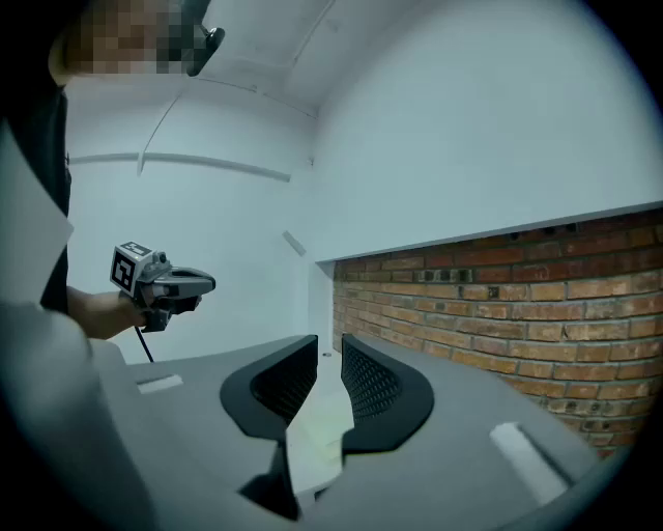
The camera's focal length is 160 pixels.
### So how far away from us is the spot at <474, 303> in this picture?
407 millimetres

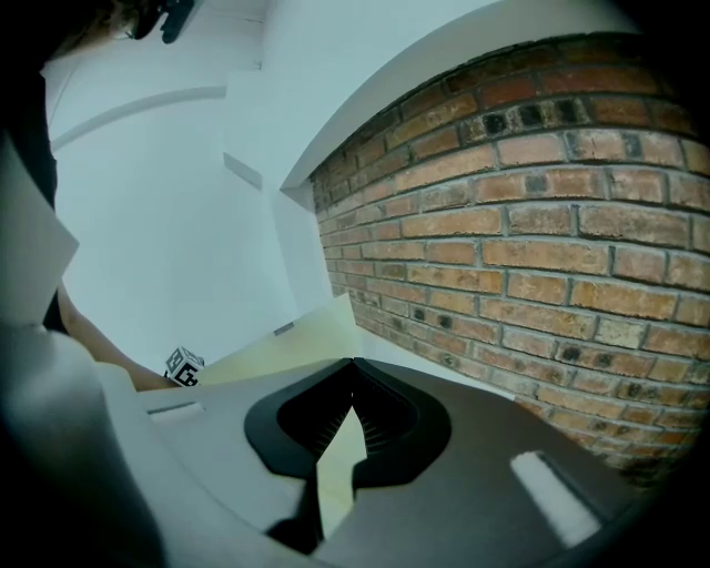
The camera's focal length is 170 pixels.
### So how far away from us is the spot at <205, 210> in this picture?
581 millimetres

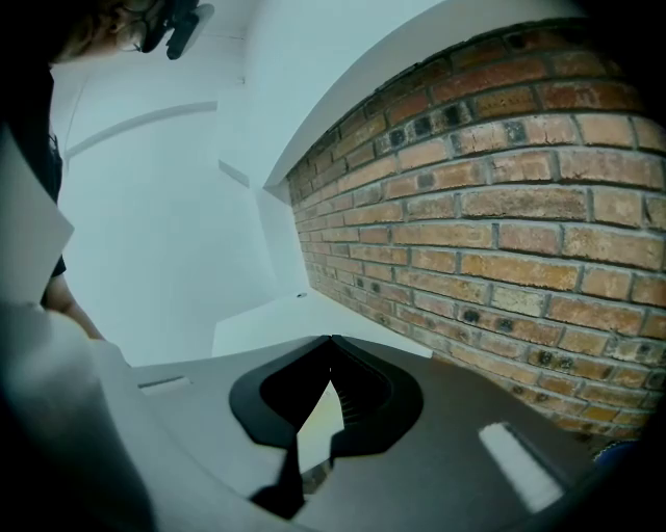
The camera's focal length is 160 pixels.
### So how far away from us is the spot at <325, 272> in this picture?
795 millimetres

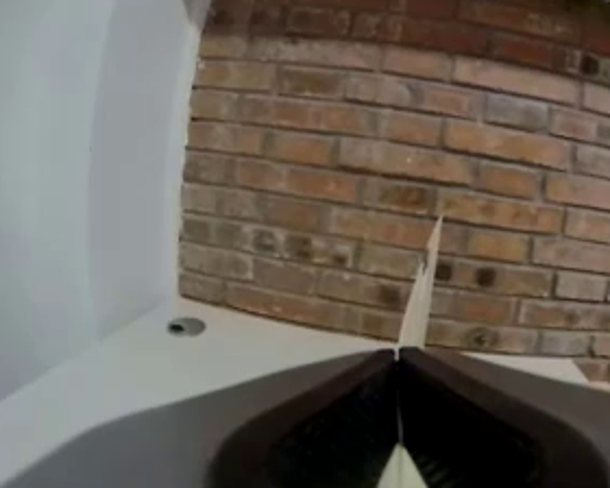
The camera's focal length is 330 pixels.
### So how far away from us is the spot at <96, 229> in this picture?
499 millimetres

